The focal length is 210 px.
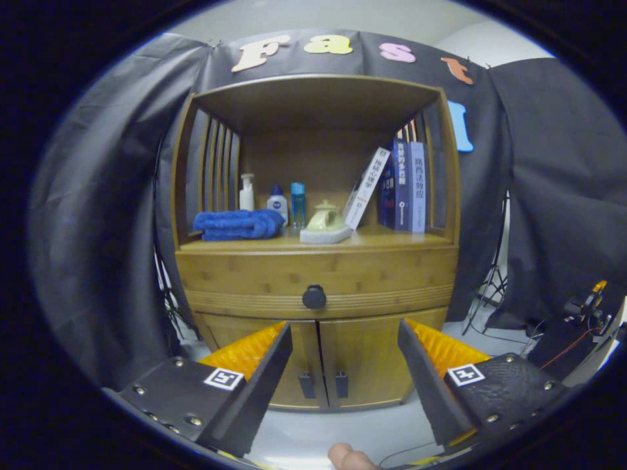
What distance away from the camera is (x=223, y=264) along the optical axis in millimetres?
344

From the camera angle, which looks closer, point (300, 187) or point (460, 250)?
point (300, 187)

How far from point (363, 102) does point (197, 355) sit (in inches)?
51.24

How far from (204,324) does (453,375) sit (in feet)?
1.489

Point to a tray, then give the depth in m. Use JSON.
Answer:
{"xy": [324, 237], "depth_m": 0.351}

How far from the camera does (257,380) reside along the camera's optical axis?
7.1 centimetres

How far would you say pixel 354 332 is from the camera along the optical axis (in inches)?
14.12

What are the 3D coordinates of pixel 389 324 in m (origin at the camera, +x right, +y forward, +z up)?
(0.139, 0.354, -0.194)

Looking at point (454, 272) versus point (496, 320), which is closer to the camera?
point (454, 272)

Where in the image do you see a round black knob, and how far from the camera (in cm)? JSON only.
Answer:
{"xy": [314, 297], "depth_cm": 32.6}

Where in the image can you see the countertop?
(380, 238)

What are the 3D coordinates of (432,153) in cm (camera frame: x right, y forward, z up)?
(26.4, 40.3, 22.2)

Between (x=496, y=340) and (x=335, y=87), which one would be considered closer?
(x=335, y=87)

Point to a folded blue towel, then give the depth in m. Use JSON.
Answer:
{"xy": [238, 224], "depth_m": 0.400}

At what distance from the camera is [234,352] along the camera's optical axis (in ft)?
0.317

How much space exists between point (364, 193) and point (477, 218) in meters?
0.607

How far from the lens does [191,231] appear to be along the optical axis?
41.4 centimetres

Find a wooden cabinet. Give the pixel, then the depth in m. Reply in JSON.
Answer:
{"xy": [249, 274], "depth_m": 0.346}

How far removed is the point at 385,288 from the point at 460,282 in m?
0.811

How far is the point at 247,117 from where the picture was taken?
49.3 cm

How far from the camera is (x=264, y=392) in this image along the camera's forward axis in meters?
0.073

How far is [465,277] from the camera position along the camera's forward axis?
854 mm
